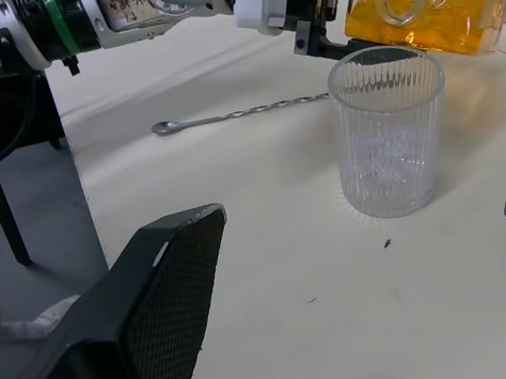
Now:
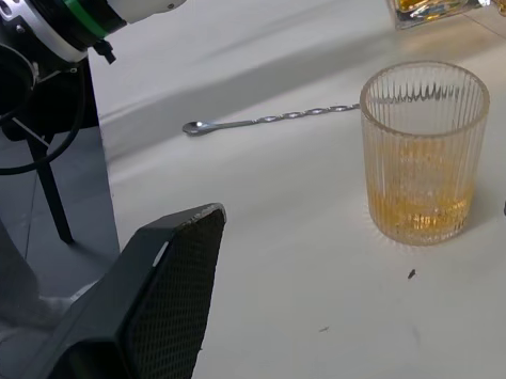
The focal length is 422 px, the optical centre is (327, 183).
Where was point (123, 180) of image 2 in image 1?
[96, 182]
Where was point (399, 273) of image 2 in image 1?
[375, 244]
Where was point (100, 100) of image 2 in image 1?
[63, 107]
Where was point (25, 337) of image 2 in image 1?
[1, 354]
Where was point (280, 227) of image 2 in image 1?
[259, 213]
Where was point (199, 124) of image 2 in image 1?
[169, 124]
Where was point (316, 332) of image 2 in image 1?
[304, 304]
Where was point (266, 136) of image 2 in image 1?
[236, 130]
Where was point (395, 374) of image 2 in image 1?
[381, 332]
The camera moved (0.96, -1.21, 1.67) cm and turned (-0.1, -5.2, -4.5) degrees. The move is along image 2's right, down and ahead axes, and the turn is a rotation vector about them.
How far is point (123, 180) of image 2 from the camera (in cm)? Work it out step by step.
Same point in image 1: (96, 182)
Lens distortion: small
Without the rotation = (96, 182) rotated by (0.1, 5.2, 4.5) degrees = (144, 165)
Disparity in x = 144 - 123 = 21 px
Pixels from centre = 144 - 327 = -183 px
Depth = (focal length * move right - pixels from centre * move ahead) / disparity = (422 * 0.96 - (-183) * 1.67) / 21 = (405.12 - (-305.61)) / 21 = 710.73 / 21 = 33.8 cm
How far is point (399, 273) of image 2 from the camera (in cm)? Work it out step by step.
Same point in image 1: (375, 244)
Lens distortion: small
Without the rotation = (375, 244) rotated by (0.1, 5.2, 4.5) degrees = (409, 249)
Disparity in y = 249 - 273 = -24 px
Pixels from centre = 249 - 183 = 66 px
Depth = (focal length * move down - pixels from centre * move ahead) / disparity = (422 * (-1.21) - 66 * 1.67) / (-24) = (-510.62 - 110.22) / (-24) = -620.84 / (-24) = 25.9 cm
